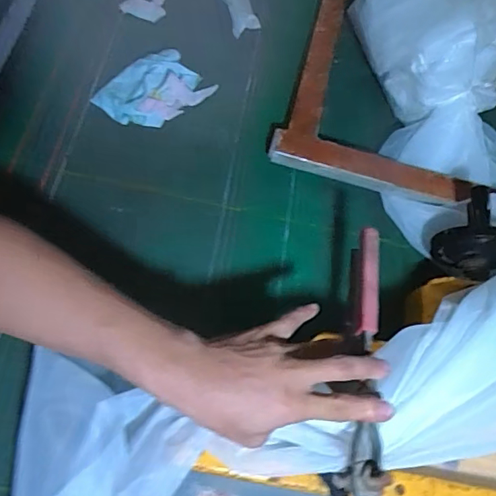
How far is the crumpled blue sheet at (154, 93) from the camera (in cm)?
69.2
